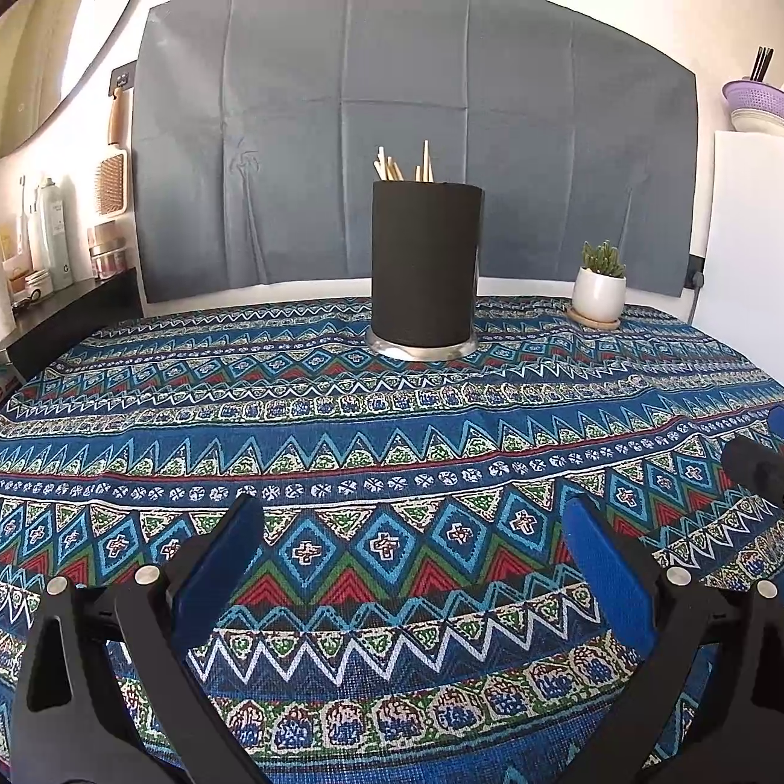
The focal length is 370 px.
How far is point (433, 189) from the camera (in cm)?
28.1
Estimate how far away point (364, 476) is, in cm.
20.9
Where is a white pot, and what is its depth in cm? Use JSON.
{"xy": [598, 295], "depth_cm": 45.3}
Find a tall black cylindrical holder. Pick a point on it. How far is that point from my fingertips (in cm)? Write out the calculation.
Where the fingertips would meet: at (409, 489), depth ≈ 13.1 cm
Tall black cylindrical holder: at (424, 224), depth ≈ 29.9 cm
Forward = object depth − fingertip depth = 29.9 − 13.1 = 16.8 cm
Right of the fingertips ≈ 1.2 cm
Down from the fingertips ≈ -18.0 cm
Total distance = √(forward² + right² + down²) = √(16.8² + 1.2² + (-18.0)²) = 24.7 cm
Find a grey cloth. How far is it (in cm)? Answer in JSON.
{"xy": [266, 107], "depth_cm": 43.3}
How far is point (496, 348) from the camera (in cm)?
38.4
